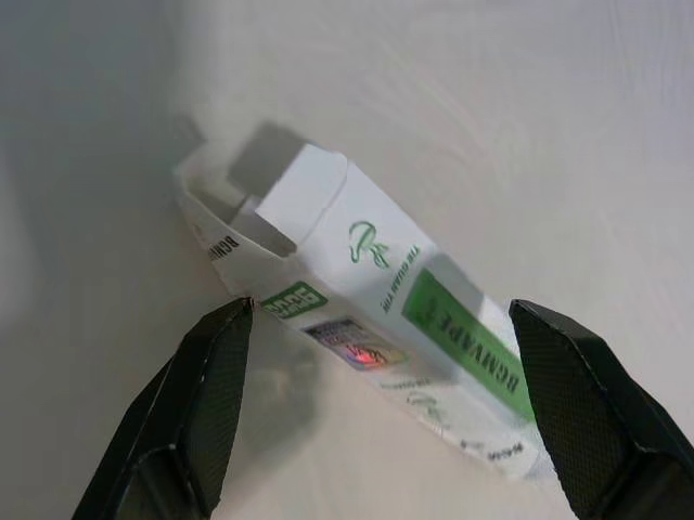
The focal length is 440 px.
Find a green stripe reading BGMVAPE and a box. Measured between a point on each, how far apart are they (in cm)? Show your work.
Green stripe reading BGMVAPE: pixel (432, 309), depth ≈ 11.3 cm
Box: pixel (317, 243), depth ≈ 9.6 cm
Difference in the image plane ≈ 3.3 cm
Depth difference = 11.3 - 9.6 = 1.7 cm
Total distance = √(difference in the image plane² + depth difference²) = √(3.3² + 1.7²) = 3.7 cm
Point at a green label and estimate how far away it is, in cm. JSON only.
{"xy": [299, 298], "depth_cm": 10.6}
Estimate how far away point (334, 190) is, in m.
0.101
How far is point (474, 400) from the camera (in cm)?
12.1
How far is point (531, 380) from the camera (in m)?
0.098
